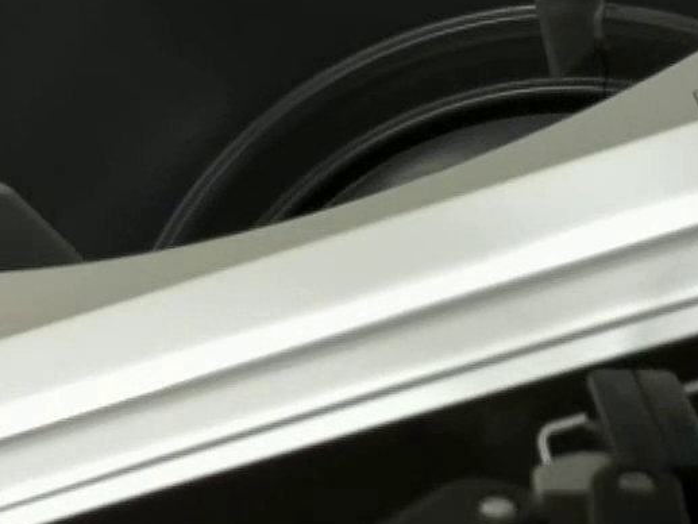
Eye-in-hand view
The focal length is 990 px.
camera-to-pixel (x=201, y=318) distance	0.222 m
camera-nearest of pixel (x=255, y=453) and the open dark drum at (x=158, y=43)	pixel (x=255, y=453)
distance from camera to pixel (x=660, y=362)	0.184 m
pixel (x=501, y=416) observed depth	0.189 m
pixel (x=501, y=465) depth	0.184 m
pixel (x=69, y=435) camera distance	0.219 m
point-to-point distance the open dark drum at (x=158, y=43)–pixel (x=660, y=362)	0.691 m
